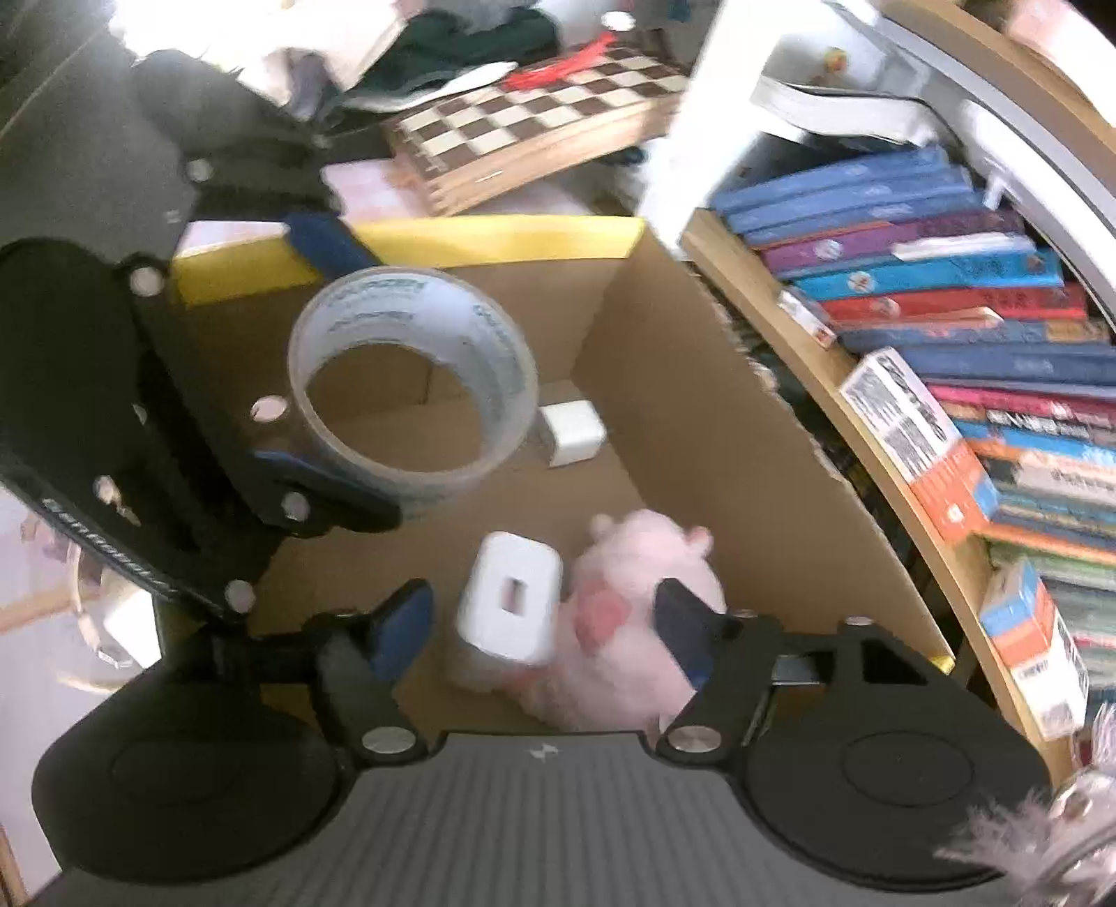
deeper object, the pink plush toy vs the white charger block at (x=571, y=430): the white charger block
the white charger block at (x=571, y=430) real width: 3.3 centimetres
